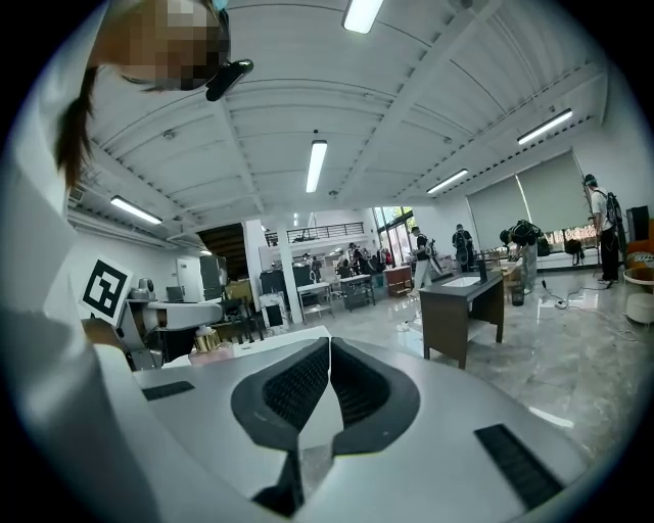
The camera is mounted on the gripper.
- What's the depth to pixel [215, 275]? Round it. Reply in plain English.
- Close to 323 centimeters.
- Order the dark table at [465, 307] and pixel [337, 239] by distance to the camera: which is closest? Reply in plain English.
- The dark table at [465, 307], by the look of it.
- Determine the distance from the dark table at [465, 307] to pixel [280, 320]. Round it. Reply in plain English.
- Somewhere around 296 centimeters.
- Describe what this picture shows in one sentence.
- A fisheye view of a bright, white-walled indoor workspace with a gripper in the foreground, a person with a blurred face close by at the upper left, and several people standing among desks and equipment on a shiny floor.
- Along the viewing direction, how far away is pixel [438, 185]? Round it. Reply in plain English.
- Around 303 centimeters.
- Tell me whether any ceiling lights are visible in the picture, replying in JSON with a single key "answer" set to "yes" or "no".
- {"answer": "yes"}
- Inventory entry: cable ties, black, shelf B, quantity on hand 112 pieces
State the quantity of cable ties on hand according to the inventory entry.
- 112 pieces
